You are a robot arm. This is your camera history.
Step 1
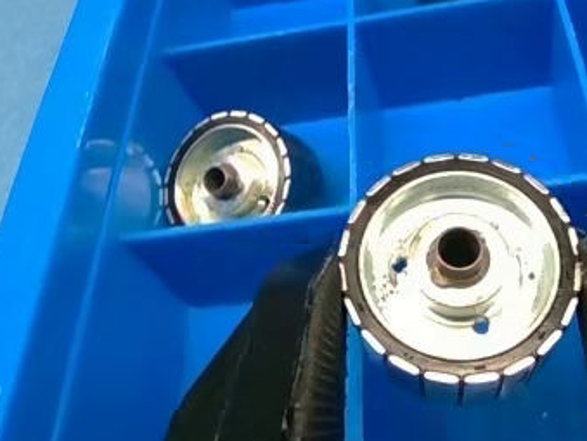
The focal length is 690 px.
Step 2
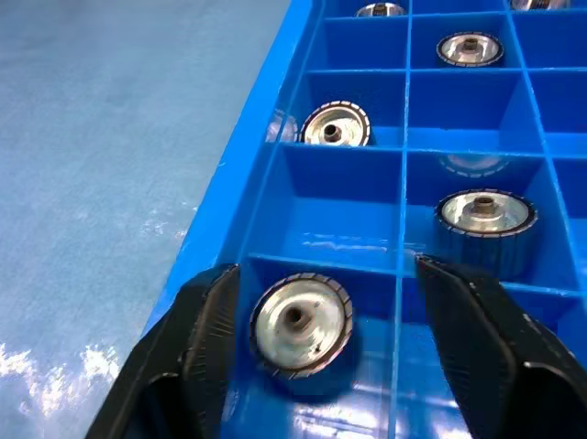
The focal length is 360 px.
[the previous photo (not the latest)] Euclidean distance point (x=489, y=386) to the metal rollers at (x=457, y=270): 0.7 in
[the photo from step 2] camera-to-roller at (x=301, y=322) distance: 4.5 in
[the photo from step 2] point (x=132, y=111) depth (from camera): 10.0 in
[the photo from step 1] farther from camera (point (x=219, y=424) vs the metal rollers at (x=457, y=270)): the metal rollers at (x=457, y=270)
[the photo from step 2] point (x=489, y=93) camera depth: 6.8 in
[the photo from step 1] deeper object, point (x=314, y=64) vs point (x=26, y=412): point (x=314, y=64)
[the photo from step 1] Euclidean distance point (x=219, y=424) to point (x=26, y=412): 2.4 in
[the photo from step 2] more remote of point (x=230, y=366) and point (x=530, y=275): point (x=530, y=275)
